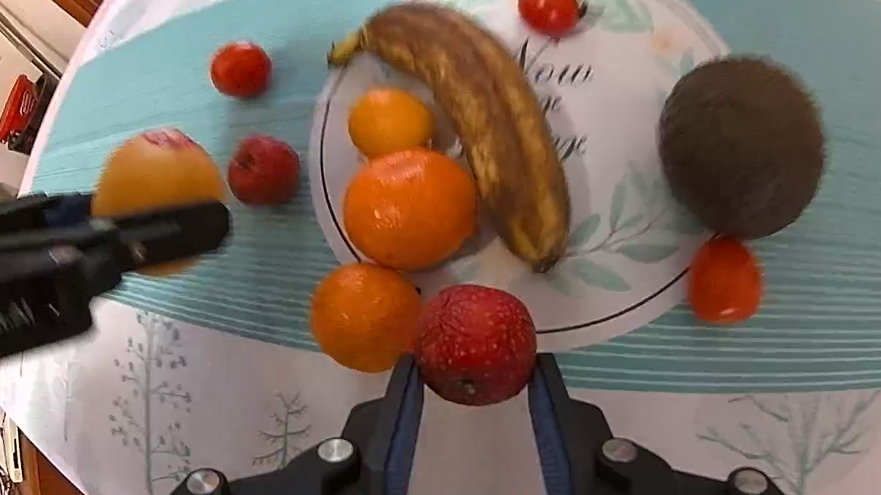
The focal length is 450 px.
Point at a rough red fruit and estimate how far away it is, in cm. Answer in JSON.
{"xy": [477, 343], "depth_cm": 10.6}
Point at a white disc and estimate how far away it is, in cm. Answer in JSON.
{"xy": [634, 70], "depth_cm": 17.7}
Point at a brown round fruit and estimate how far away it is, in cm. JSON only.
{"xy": [743, 146], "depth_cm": 10.6}
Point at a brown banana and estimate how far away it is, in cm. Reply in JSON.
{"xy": [474, 121], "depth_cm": 15.2}
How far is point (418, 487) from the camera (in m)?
0.15
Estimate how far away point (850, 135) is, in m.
0.15
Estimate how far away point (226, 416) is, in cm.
17.4
